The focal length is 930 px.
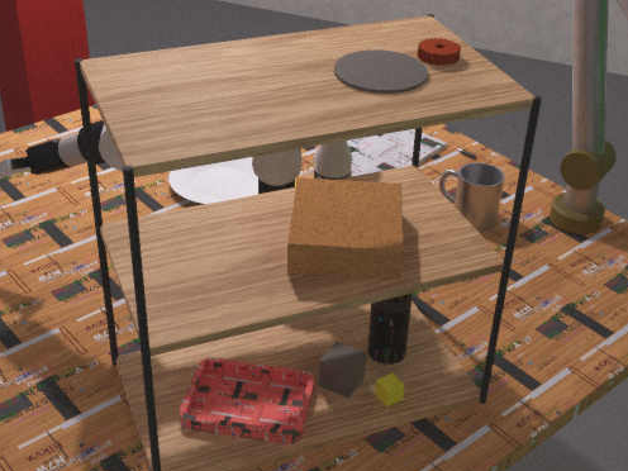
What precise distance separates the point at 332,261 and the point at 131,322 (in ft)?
1.364

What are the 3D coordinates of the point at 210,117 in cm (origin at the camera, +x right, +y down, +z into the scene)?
(-10.2, -11.8, 92.2)

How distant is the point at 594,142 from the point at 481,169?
19.2 cm

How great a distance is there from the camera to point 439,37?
110.4 centimetres

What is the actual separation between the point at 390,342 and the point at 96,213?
0.419m

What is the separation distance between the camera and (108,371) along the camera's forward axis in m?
1.265

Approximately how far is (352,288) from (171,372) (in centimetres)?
32.7

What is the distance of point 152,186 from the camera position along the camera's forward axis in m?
1.646

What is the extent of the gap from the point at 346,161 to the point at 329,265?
1.401ft

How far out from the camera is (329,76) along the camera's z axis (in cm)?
100.6

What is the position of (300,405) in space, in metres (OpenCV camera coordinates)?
(-0.017, 0.219, 1.202)

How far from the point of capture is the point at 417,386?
48.82 inches

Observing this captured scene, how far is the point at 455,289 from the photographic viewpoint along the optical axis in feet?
4.697

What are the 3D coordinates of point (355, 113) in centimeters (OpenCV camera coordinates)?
(4.2, -12.4, 93.8)

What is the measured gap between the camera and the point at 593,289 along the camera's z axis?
1.441 m

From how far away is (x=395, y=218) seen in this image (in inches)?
43.27

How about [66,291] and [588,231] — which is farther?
[588,231]

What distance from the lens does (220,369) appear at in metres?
1.250

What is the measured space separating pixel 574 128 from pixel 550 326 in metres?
0.340
